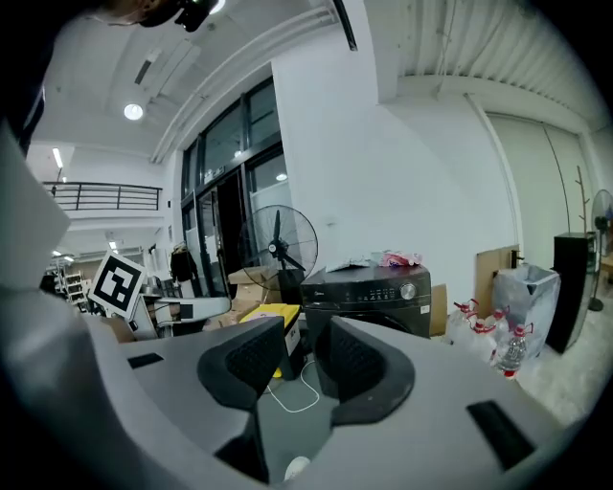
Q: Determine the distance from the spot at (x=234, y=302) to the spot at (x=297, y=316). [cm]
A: My estimate is 94.5 centimeters.
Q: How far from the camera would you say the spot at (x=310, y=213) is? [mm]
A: Close to 1433 millimeters.
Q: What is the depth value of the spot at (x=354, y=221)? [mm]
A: It's 1276 millimeters away.
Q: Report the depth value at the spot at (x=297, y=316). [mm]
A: It's roughly 1046 millimeters from the lens.
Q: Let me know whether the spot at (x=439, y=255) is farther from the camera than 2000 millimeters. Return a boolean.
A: false
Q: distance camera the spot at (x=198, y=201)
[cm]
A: I'd estimate 271.2 centimeters.
